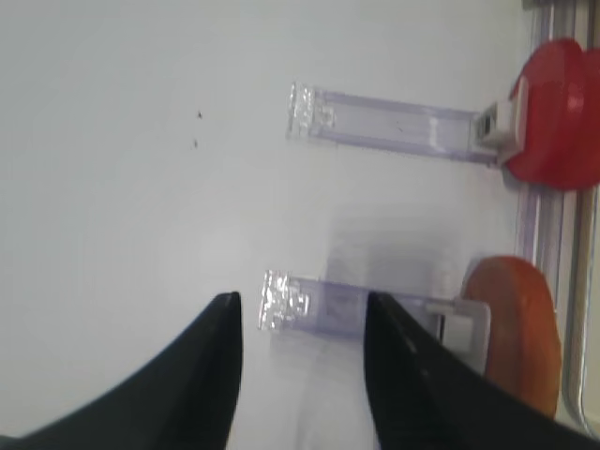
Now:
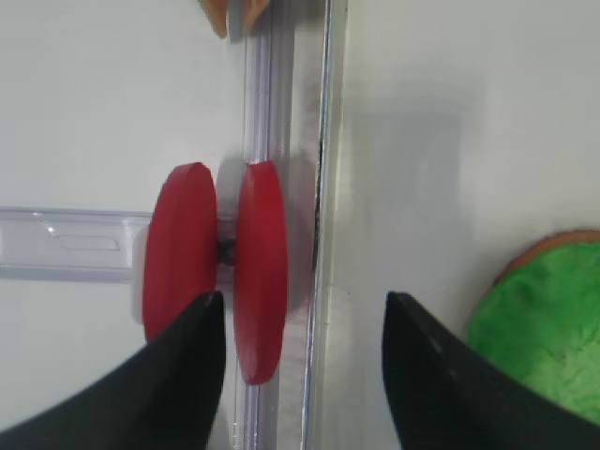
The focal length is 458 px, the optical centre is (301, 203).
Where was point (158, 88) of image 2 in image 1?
[474, 31]
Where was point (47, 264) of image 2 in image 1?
[385, 139]
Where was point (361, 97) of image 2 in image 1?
out of view
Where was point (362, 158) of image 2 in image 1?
out of view
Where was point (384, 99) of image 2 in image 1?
out of view
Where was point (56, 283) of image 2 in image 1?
[390, 153]
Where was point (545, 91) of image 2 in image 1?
out of view
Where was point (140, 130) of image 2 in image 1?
[459, 56]
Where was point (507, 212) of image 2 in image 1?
out of view
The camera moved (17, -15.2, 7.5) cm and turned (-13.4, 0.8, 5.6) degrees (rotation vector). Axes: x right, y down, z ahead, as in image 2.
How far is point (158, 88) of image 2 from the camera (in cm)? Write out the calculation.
Same point in image 1: (474, 31)
Lens distortion: small
Without the rotation = (474, 31) rotated by (13.4, -0.8, -5.6) degrees = (464, -123)
Disparity in x = 464 - 158 = 306 px
Pixels from centre = 464 - 301 = 163 px
Depth = (focal length * move right - pixels from centre * move ahead) / disparity = (458 * 17 - 163 * 7.5) / 306 = (7786 - 1222.5) / 306 = 6563.5 / 306 = 21.4 cm
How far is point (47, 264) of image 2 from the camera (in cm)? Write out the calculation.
Same point in image 1: (385, 139)
Lens distortion: small
Without the rotation = (385, 139) rotated by (13.4, -0.8, -5.6) degrees = (371, 16)
Disparity in x = 371 - 47 = 324 px
Pixels from centre = 371 - 301 = 70 px
Depth = (focal length * move right - pixels from centre * move ahead) / disparity = (458 * 17 - 70 * 7.5) / 324 = (7786 - 525) / 324 = 7261 / 324 = 22.4 cm
